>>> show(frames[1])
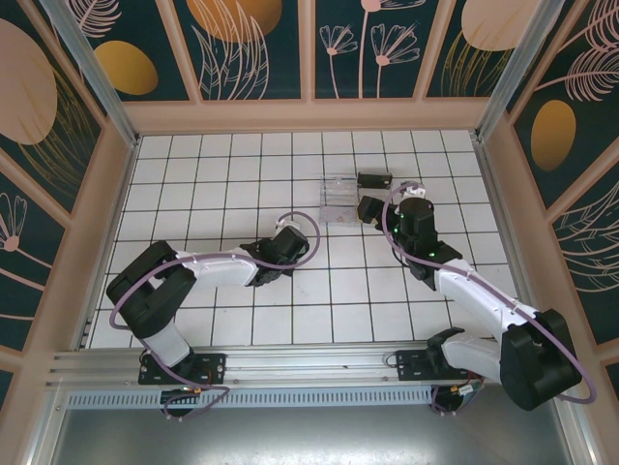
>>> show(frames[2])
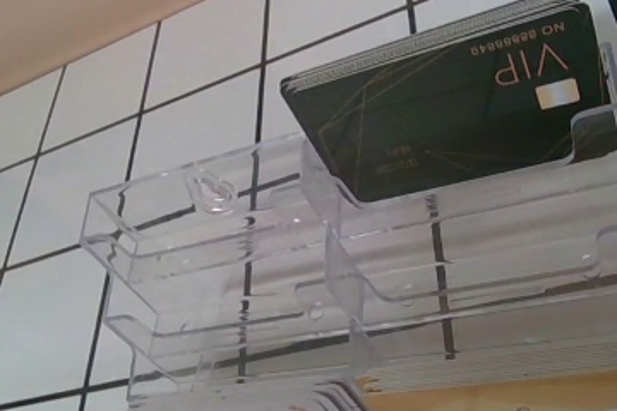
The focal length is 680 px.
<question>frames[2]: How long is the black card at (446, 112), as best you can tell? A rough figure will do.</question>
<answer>9 cm</answer>
